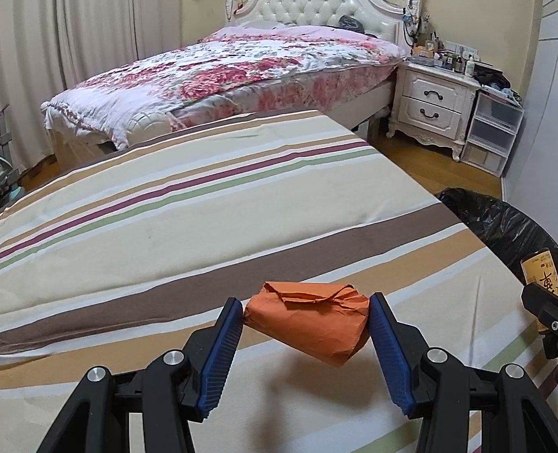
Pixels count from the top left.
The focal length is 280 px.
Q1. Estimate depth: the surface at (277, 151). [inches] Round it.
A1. The camera is 12 in from the surface at (277, 151).

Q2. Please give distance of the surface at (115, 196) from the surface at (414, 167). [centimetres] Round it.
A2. Looks like 157 cm.

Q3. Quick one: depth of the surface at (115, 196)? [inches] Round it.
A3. The camera is 10 in from the surface at (115, 196).

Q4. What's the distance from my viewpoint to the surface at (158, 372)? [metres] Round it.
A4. It's 0.07 m away.

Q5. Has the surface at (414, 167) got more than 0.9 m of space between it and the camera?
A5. Yep.

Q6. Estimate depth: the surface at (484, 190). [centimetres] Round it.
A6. Somewhere near 130 cm.

